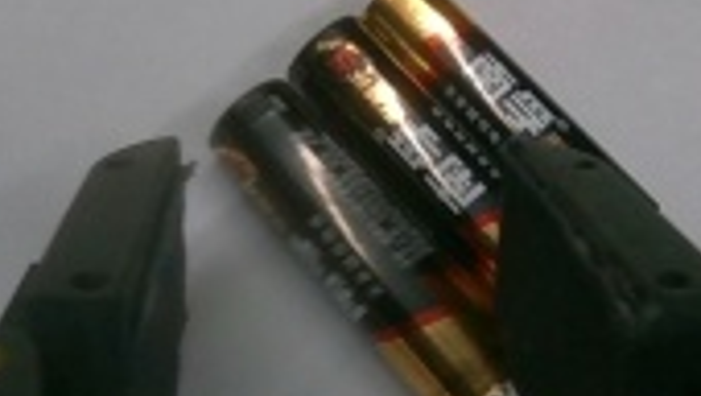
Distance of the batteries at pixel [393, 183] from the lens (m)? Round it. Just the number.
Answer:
0.12
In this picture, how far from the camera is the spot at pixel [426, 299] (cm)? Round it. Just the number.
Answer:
12
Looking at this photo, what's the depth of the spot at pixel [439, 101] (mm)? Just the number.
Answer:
131
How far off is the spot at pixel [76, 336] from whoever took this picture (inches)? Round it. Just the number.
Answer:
3
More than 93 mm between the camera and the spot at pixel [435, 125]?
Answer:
yes
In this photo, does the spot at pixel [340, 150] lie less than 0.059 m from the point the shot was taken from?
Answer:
no
